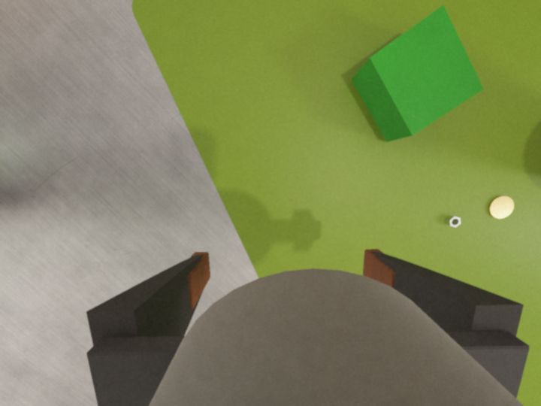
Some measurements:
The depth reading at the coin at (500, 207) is 188 millimetres.
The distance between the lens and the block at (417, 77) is 142 millimetres.
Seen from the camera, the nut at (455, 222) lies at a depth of 191 millimetres.
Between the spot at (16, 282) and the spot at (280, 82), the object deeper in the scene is the spot at (16, 282).
